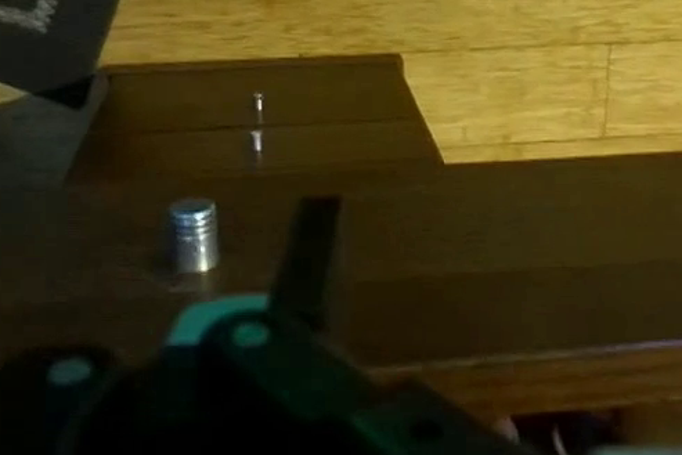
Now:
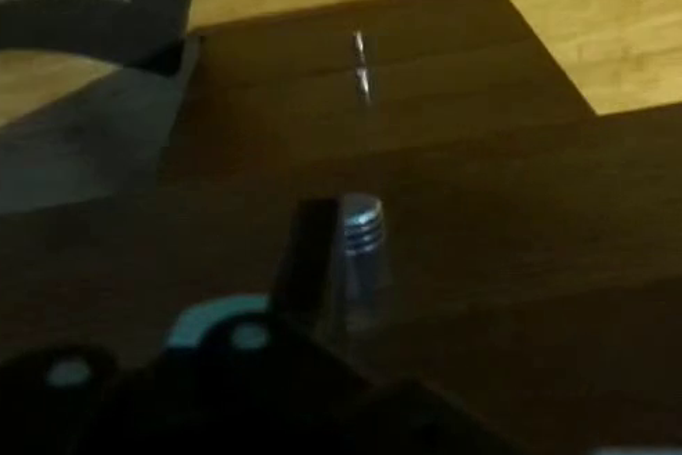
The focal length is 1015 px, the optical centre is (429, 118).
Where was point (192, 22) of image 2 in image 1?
[103, 60]
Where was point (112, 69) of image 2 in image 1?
[19, 95]
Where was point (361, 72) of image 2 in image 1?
[256, 133]
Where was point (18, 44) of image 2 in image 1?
out of view
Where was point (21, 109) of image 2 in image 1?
out of view
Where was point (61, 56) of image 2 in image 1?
out of view
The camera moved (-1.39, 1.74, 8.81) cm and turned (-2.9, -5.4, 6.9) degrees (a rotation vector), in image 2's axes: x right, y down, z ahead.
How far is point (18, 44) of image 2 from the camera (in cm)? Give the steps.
In image 1: out of view, so can't triangulate
Depth by eye: about 115.2 cm
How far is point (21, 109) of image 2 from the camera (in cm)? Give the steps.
In image 1: out of view, so can't triangulate
Depth by eye: about 122.5 cm
